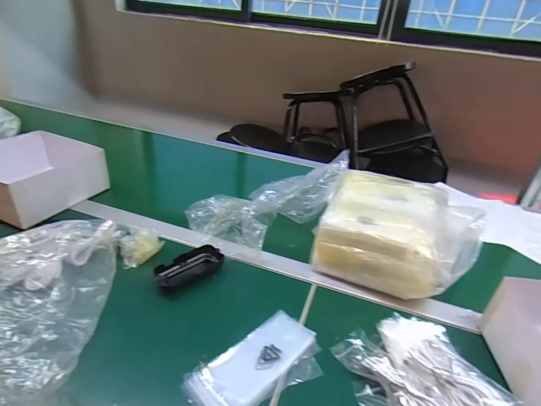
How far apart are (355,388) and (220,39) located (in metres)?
2.633

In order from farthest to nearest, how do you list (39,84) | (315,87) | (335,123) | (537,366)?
(315,87), (39,84), (335,123), (537,366)

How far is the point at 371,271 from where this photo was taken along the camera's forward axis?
0.527 metres

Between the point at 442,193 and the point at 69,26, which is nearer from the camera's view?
the point at 442,193

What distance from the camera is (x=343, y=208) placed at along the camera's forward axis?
0.544 m

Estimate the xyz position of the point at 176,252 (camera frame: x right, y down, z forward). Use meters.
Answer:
(-0.170, 0.089, 0.607)

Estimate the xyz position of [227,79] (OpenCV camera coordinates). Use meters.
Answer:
(-0.351, -0.997, 2.733)

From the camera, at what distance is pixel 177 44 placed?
242.4 centimetres

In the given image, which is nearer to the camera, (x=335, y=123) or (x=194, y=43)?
(x=335, y=123)

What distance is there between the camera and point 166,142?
7.838ft

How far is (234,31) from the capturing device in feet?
8.286

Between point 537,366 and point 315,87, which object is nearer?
point 537,366

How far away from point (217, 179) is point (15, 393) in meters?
2.332

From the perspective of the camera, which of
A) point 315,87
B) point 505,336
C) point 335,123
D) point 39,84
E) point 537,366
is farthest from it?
point 315,87

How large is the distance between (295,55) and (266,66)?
0.241 meters

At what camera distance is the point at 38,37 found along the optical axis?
5.596 feet

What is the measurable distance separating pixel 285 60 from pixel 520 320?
2632mm

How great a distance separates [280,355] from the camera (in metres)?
0.438

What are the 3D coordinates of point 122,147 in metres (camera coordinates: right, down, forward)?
(-0.878, -0.330, 2.002)

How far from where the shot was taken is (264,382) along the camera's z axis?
1.337 feet

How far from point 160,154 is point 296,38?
4.514 feet

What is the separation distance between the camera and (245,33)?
2.552m

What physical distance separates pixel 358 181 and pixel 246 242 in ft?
0.776
